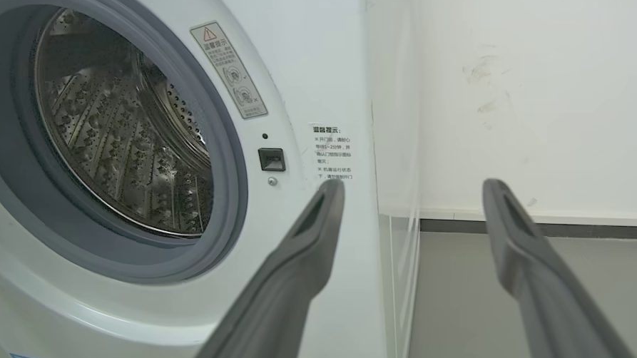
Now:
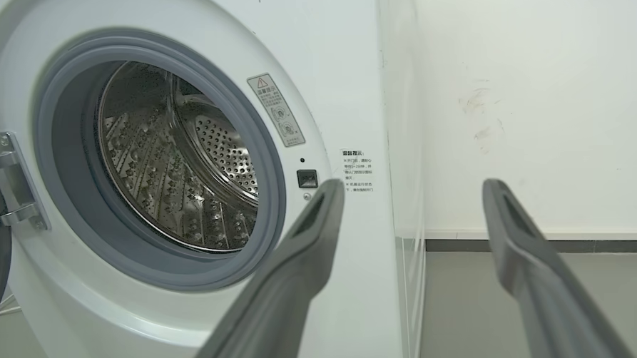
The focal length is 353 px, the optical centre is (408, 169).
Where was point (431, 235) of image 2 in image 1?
[425, 215]
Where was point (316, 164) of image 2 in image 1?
[281, 142]
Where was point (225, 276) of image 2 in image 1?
[182, 269]
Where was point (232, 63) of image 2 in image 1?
[172, 8]
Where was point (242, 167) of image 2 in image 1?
hidden
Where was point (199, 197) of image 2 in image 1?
[171, 170]
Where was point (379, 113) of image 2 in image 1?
[360, 78]
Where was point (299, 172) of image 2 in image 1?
[261, 151]
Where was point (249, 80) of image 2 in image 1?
[193, 31]
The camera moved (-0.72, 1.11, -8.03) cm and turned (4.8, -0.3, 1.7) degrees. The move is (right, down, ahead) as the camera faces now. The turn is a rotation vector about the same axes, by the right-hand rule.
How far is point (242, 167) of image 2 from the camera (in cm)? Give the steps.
Same point in image 1: hidden, so can't triangulate
Depth ≈ 84.7 cm
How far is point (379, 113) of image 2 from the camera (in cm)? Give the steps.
Same point in image 1: (360, 78)
Lens distortion: small
With the camera's turn undone = (360, 78) rotated by (-4.8, 0.3, -1.7) degrees = (361, 110)
Shift in x = 361 − 379 = -18 px
Pixels from centre = 361 − 408 = -47 px
Depth = (focal length × move right − pixels from centre × move ahead) ÷ shift = (353 × (-0.72) − (-47) × (-8.03)) ÷ (-18) = (-254.16 − 377.41) ÷ (-18) = -631.57 ÷ (-18) = 35.1 cm
